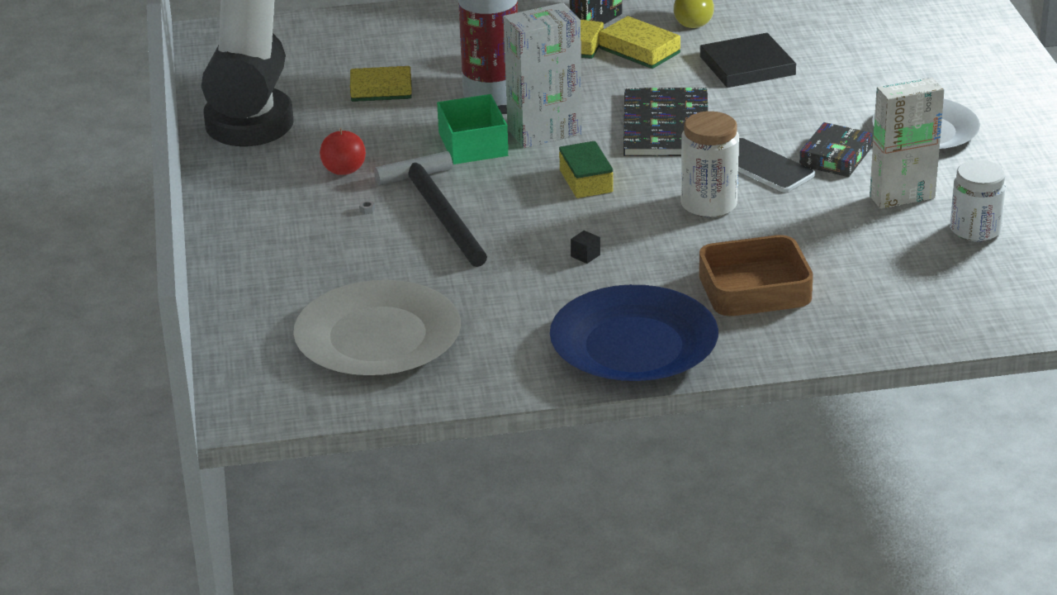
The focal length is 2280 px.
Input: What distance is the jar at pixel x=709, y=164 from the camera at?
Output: 3.12 m
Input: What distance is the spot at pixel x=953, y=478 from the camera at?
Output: 3.84 m
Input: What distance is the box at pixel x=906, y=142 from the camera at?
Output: 3.13 m
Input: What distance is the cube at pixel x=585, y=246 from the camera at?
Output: 3.07 m
